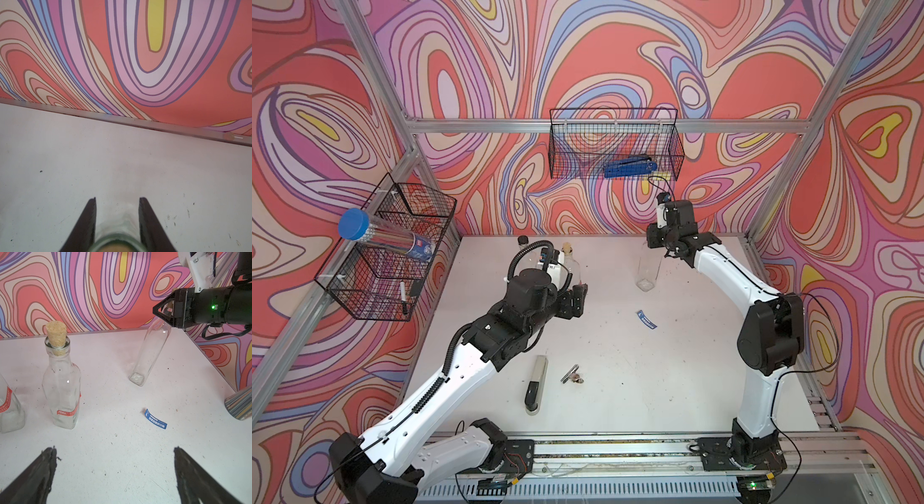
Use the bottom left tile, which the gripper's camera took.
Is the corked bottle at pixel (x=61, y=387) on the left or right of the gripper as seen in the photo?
Pretty sure it's left.
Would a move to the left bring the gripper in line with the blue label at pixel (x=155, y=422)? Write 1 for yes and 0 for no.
0
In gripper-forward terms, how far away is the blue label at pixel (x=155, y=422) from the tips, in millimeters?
261mm in the pointing direction.
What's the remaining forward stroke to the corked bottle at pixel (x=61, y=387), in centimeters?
Around 12.7cm to go.
